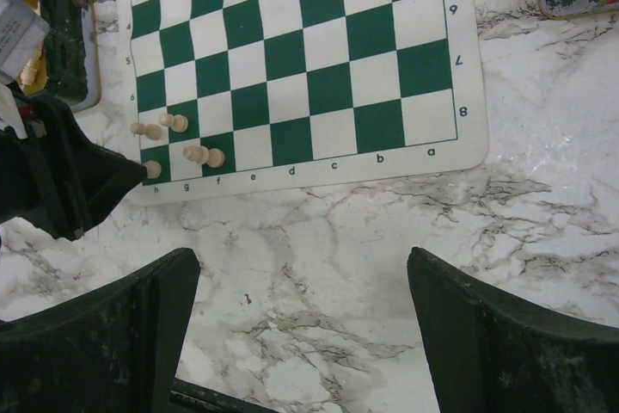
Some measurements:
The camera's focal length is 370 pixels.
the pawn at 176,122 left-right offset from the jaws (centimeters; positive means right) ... -12.3
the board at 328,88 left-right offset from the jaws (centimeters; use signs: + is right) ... +1.7
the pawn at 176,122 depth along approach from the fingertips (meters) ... 0.203
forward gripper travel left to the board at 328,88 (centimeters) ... 18.6
